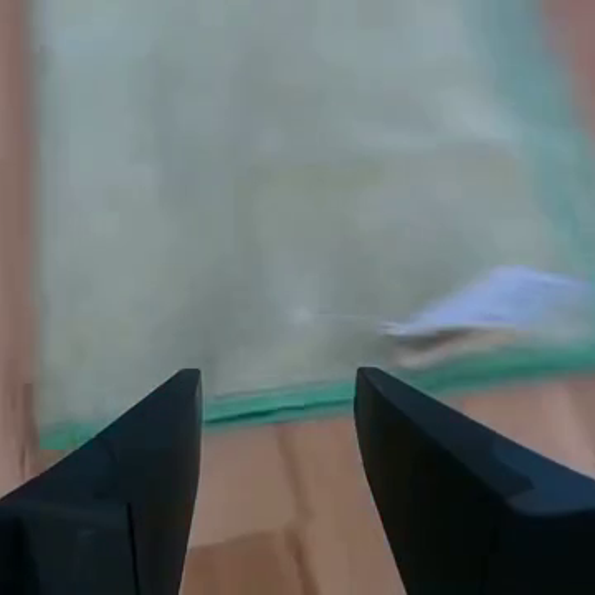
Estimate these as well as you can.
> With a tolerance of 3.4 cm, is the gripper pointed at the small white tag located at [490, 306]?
no
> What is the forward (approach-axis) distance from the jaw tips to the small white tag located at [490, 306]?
~7.2 cm
